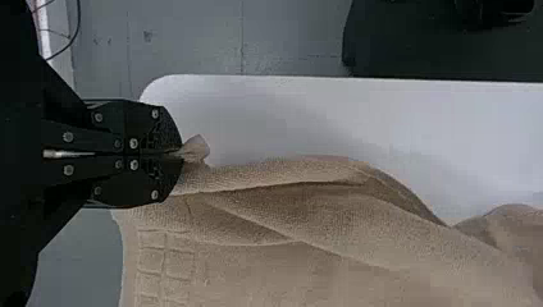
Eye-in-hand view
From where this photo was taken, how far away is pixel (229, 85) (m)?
about 0.389 m
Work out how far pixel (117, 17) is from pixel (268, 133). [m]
about 1.098 m
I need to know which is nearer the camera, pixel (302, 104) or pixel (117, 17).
pixel (302, 104)
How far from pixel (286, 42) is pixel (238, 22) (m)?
about 0.205 m
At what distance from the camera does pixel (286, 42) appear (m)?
about 1.118 m
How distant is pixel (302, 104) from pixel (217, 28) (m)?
about 0.897 m
